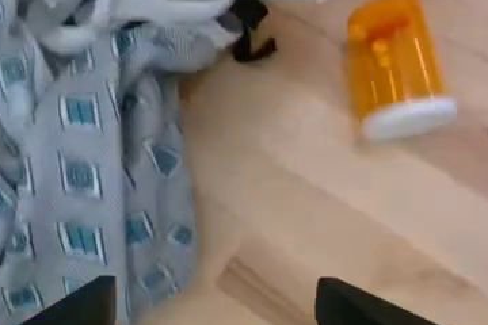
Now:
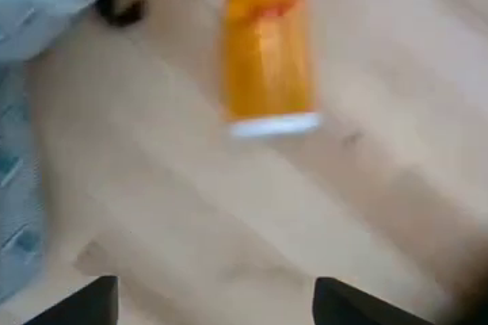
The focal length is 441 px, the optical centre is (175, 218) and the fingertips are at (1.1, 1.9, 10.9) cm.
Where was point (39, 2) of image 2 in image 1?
[198, 32]
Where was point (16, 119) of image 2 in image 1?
[175, 132]
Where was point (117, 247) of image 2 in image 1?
[259, 262]
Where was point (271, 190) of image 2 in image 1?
[412, 190]
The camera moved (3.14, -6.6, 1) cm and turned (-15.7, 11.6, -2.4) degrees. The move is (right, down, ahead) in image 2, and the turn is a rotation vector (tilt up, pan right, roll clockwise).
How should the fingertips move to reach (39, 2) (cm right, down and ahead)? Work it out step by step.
Same point in image 1: (198, 32)
Lens distortion: small
With the camera's turn undone = (198, 32) rotated by (15.7, -11.6, 2.4) degrees = (116, -137)
Parallax in y = -137 - 2 = -139 px
Pixels from centre = -137 - 218 = -355 px
Depth = (focal length * move down - pixels from centre * move ahead) / parallax = (441 * (-6.6) - (-355) * 1) / (-139) = (-2910.6 - (-355)) / (-139) = -2555.6 / (-139) = 18.4 cm
Right of the camera = (x - centre x) * depth / focal length = (39 - 175) * 18.4 / 441 = -5.7 cm
Down from the camera = (y - centre y) * depth / focal length = (2 - 218) * 18.4 / 441 = -9.0 cm
From the fingertips = (right, down, depth) - fingertips = (-5.7, -9.0, 18.4) - (1.1, 1.9, 10.9) = (-6.8, -10.9, 7.5) cm
Would the fingertips close on that exact spot? no
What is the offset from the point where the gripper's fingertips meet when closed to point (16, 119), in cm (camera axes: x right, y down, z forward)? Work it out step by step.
Same point in image 1: (175, 132)
Lens distortion: small
With the camera's turn undone = (175, 132) rotated by (15.7, -11.6, 2.4) degrees = (86, -10)
Parallax in y = -10 - 119 = -129 px
Pixels from centre = -10 - 218 = -228 px
Depth = (focal length * move down - pixels from centre * move ahead) / parallax = (441 * (-6.6) - (-228) * 1) / (-129) = (-2910.6 - (-228)) / (-129) = -2682.6 / (-129) = 20.8 cm
Right of the camera = (x - centre x) * depth / focal length = (16 - 175) * 20.8 / 441 = -7.5 cm
Down from the camera = (y - centre y) * depth / focal length = (119 - 218) * 20.8 / 441 = -4.7 cm
From the fingertips = (right, down, depth) - fingertips = (-7.5, -4.7, 20.8) - (1.1, 1.9, 10.9) = (-8.6, -6.6, 9.9) cm
Would the fingertips close on that exact spot? no
